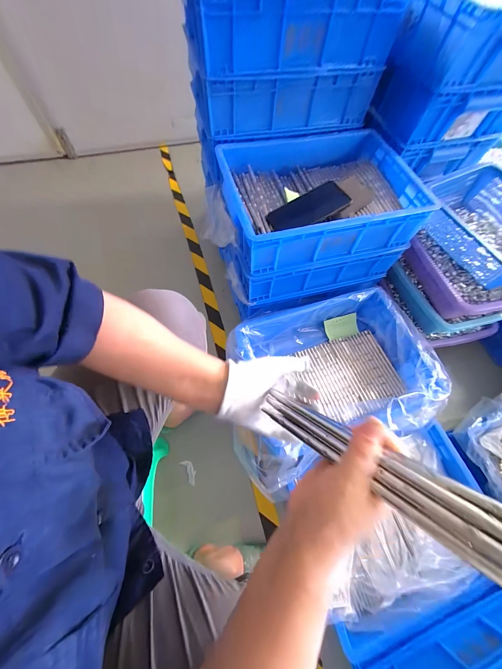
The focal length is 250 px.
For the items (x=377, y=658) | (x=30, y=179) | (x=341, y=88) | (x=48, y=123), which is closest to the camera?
(x=377, y=658)

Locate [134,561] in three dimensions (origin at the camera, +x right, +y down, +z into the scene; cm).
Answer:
(-14.0, 27.4, 29.7)

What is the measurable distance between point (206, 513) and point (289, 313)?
51.7cm

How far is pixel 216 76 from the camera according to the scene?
483 mm

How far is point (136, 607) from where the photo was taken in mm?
263

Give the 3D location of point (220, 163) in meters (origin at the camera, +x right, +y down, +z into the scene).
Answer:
(-0.064, -0.364, 0.524)

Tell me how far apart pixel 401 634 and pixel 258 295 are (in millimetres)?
700

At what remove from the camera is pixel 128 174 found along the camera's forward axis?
4.075 feet

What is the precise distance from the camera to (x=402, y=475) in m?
0.17

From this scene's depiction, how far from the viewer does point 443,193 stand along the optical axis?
2.137ft

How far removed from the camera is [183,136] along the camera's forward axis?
132.9 cm

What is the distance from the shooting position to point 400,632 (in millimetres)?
443

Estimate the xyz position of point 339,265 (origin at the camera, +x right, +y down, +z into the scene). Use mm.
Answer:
(207, -162, 576)

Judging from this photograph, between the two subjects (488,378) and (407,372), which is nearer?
(407,372)

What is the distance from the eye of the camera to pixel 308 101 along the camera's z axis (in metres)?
0.57

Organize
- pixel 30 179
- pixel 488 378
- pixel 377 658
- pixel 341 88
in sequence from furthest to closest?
pixel 30 179
pixel 488 378
pixel 341 88
pixel 377 658

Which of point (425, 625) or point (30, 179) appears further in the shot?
point (30, 179)

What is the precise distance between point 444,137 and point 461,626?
1.01m

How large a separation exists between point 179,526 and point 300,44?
3.369 feet

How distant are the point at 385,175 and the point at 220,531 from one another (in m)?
0.90

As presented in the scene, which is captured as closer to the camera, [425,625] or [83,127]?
[425,625]

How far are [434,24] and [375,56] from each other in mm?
101

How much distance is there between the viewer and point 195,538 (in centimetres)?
55.2
